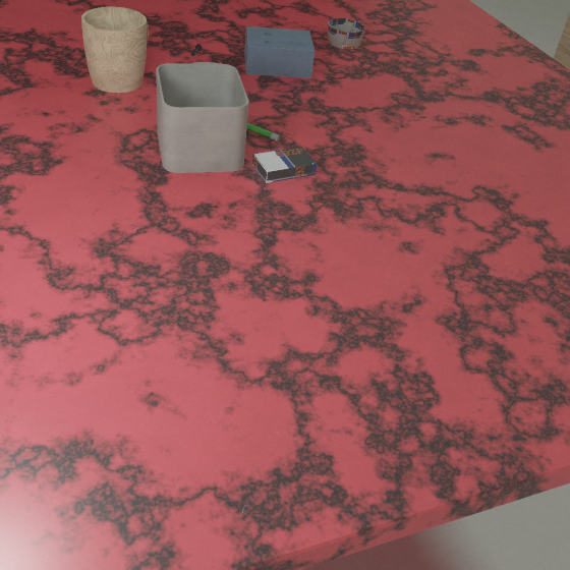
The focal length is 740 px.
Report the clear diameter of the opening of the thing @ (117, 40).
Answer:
7.7 centimeters
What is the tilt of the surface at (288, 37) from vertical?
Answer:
89°
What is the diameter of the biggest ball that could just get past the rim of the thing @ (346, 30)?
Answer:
5.9 centimeters
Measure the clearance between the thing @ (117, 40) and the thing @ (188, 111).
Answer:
9.8 centimeters
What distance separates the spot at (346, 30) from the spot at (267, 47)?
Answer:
23.2 centimeters
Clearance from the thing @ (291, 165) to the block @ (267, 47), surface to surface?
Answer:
23.6 centimeters
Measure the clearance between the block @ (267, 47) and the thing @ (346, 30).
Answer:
7.1 centimeters
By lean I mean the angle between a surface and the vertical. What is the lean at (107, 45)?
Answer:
1°
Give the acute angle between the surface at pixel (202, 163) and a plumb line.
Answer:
0°
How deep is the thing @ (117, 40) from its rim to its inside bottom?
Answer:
8.7 centimeters
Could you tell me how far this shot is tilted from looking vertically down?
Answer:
50°
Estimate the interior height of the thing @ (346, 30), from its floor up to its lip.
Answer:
2.4 centimeters
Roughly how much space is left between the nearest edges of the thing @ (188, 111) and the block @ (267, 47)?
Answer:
16.4 centimeters
